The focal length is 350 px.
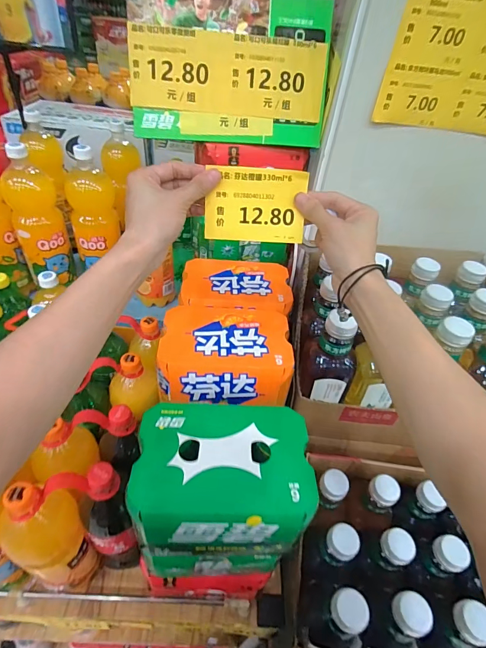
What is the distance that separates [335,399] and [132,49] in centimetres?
59.9

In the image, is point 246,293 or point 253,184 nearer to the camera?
point 253,184

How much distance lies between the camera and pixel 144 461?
1.145 ft

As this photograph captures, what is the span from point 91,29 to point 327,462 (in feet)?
8.75

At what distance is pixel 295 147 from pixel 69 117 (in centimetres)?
66.4

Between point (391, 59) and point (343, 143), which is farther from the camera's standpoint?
point (343, 143)

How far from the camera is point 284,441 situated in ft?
1.25

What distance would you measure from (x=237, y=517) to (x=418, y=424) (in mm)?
190

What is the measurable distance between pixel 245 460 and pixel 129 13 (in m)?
0.62

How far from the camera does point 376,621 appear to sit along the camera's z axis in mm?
484

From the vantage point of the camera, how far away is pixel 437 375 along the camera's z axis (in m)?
0.28

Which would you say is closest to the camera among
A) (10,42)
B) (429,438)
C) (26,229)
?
(429,438)

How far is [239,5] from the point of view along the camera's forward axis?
0.50 meters

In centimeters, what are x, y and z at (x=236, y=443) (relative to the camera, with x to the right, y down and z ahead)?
(-0.7, 13.0, 37.6)

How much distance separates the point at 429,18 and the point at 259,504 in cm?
60.9

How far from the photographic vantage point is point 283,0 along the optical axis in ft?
1.66

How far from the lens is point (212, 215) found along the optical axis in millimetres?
367

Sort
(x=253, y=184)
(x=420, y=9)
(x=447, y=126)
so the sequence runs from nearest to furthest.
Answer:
(x=253, y=184)
(x=420, y=9)
(x=447, y=126)

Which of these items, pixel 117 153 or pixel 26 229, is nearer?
pixel 26 229

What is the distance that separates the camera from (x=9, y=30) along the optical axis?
72.1 centimetres

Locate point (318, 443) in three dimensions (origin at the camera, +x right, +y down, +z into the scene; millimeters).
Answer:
(134, 212, 615)

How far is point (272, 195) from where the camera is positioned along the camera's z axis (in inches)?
14.23

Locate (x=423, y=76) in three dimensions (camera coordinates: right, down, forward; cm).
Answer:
(24.7, -34.0, 47.6)
